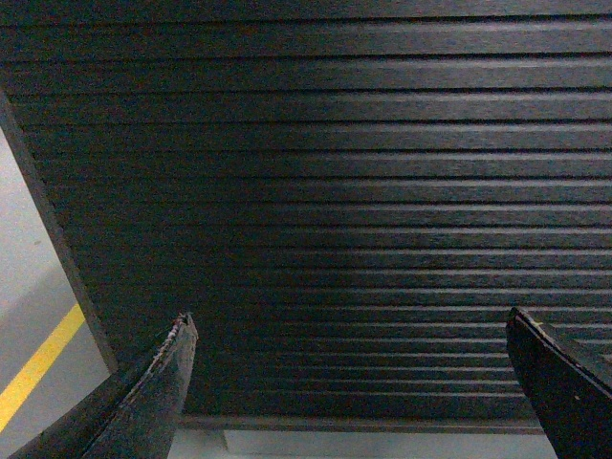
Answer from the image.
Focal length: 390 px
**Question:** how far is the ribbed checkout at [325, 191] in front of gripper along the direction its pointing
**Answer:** 22.7 cm

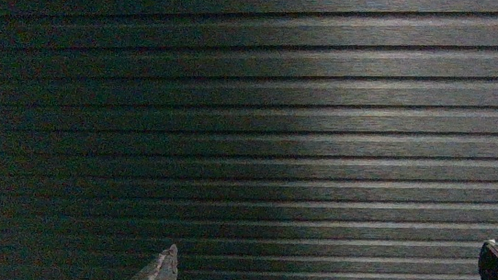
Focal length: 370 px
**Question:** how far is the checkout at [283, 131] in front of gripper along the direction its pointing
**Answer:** 20.0 cm

